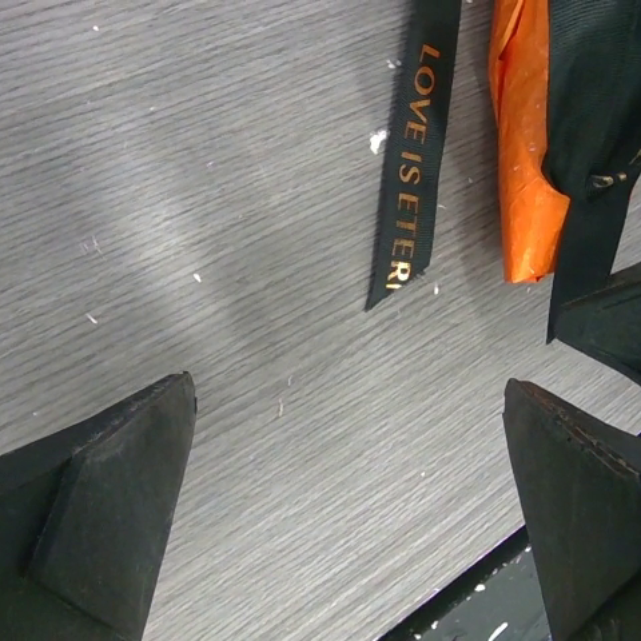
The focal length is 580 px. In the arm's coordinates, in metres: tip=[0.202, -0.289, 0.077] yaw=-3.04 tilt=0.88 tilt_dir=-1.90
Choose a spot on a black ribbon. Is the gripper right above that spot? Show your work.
Black ribbon: at (422, 96)
Where the gripper would land: (266, 357)
Offset right in the picture ≈ 0.059 m
Offset up in the picture ≈ 0.096 m
Picture right, in the arm's axes = (cos(yaw), sin(yaw)) = (cos(-3.04), sin(-3.04)) = (-0.995, -0.101)
Picture up, in the arm's axes = (-sin(yaw), cos(yaw)) = (0.101, -0.995)
Move = offset right × picture right + offset up × picture up = 0.059 × (-0.995, -0.101) + 0.096 × (0.101, -0.995) = (-0.049, -0.101) m
Goal = tip + move = (0.202, -0.289) + (-0.049, -0.101) = (0.153, -0.390) m
Length of the move = √((-0.049)² + (-0.101)²) = 0.112 m
Lined up (within 0.02 m)? 0.112 ≥ 0.02, so no
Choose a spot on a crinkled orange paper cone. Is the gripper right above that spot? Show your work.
Crinkled orange paper cone: at (533, 206)
Where the gripper would land: (266, 357)
Offset right in the picture ≈ 0.086 m
Offset up in the picture ≈ 0.054 m
Picture right, in the arm's axes = (cos(yaw), sin(yaw)) = (cos(-3.04), sin(-3.04)) = (-0.995, -0.101)
Picture up, in the arm's axes = (-sin(yaw), cos(yaw)) = (0.101, -0.995)
Move = offset right × picture right + offset up × picture up = 0.086 × (-0.995, -0.101) + 0.054 × (0.101, -0.995) = (-0.080, -0.062) m
Goal = tip + move = (0.202, -0.289) + (-0.080, -0.062) = (0.122, -0.351) m
Length of the move = √((-0.080)² + (-0.062)²) = 0.101 m
Lined up (within 0.02 m)? 0.101 ≥ 0.02, so no
